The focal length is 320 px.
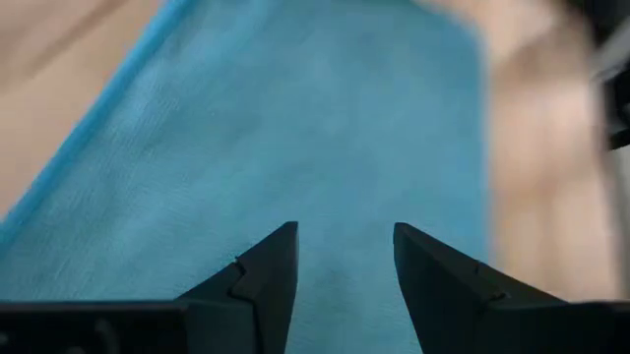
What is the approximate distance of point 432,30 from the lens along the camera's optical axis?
0.808 feet

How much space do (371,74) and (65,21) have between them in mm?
152

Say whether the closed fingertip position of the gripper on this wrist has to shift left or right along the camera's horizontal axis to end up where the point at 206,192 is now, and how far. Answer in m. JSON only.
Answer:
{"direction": "left", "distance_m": 0.055}

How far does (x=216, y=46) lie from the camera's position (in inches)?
6.00

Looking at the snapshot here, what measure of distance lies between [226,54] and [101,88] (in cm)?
5.7

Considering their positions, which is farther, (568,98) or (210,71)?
(568,98)

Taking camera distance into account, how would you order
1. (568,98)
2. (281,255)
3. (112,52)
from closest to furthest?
(281,255) < (112,52) < (568,98)

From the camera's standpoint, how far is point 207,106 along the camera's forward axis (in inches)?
5.52

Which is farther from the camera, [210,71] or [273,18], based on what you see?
[273,18]

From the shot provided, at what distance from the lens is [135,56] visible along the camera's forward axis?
13.3 cm

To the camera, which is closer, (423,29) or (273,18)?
(273,18)

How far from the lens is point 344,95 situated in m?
0.18

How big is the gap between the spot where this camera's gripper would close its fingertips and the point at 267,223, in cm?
4.0

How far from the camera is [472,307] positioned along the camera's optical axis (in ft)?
0.20

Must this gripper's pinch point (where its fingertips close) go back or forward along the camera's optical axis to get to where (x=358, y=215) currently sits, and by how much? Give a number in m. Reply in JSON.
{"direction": "forward", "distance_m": 0.047}

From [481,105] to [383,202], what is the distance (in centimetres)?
13.7

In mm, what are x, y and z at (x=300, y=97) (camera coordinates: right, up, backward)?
(-9, 43, -166)

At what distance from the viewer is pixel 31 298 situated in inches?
3.67

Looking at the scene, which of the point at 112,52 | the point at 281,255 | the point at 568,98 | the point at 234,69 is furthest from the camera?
the point at 568,98

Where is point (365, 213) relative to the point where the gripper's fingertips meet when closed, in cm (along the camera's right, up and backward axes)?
(1.4, 0.2, -4.9)

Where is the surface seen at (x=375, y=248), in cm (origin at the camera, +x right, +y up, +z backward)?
(2.8, -3.3, -15.5)

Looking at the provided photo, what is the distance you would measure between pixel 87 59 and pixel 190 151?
53 mm

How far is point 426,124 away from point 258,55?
0.370ft

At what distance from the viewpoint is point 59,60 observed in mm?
119

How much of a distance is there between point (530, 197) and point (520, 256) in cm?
5.3

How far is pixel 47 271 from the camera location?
9.7cm

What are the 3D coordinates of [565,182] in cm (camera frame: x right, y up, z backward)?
(20.7, -0.2, -26.4)
